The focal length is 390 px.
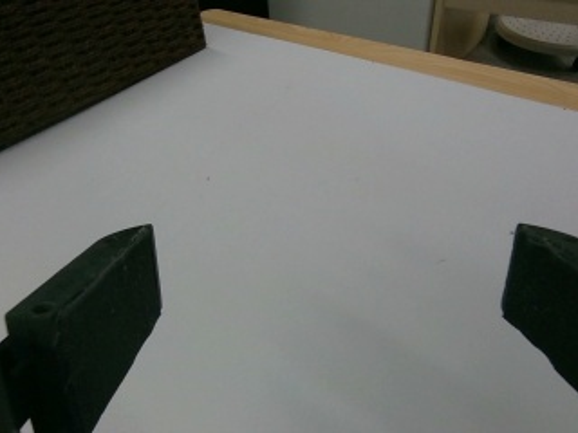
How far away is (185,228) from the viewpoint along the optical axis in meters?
0.29

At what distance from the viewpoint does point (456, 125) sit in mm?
345

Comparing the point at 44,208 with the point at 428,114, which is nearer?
the point at 44,208

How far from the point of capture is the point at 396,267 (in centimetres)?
24.6

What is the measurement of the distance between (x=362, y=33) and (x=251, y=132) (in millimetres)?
1403

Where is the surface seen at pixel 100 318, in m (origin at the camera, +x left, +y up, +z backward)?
(0.034, -0.018, -0.071)

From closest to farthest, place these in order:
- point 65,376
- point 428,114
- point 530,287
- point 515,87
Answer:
1. point 65,376
2. point 530,287
3. point 428,114
4. point 515,87

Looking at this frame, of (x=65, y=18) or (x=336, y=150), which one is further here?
(x=65, y=18)

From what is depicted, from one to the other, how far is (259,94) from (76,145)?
0.622 feet

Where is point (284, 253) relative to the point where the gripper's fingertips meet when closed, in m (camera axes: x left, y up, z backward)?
(0.014, -0.018, -0.151)

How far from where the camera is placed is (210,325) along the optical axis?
23.1 cm

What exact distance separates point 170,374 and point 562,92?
16.98 inches

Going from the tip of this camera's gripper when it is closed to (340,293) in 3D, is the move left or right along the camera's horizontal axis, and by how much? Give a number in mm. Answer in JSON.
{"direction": "right", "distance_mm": 20}

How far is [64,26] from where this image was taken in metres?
0.39

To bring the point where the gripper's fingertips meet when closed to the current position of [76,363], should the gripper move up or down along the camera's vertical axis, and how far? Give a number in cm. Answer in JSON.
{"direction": "down", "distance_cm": 1.8}

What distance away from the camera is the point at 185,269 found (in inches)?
10.34

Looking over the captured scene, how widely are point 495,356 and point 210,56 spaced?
0.46 m

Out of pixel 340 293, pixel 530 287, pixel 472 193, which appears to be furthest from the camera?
pixel 472 193

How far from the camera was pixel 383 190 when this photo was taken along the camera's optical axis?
296 mm

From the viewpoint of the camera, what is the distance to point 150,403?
0.664ft

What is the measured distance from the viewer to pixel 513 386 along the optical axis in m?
0.19

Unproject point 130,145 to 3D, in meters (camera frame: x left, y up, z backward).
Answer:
(0.151, 0.068, -0.377)

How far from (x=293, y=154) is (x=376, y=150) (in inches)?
2.79

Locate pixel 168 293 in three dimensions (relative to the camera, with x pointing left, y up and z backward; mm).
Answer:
(76, -49, -251)

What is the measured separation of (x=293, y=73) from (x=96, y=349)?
425 millimetres

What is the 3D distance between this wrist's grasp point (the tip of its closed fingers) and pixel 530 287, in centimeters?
5.1

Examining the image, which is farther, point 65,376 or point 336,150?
point 336,150
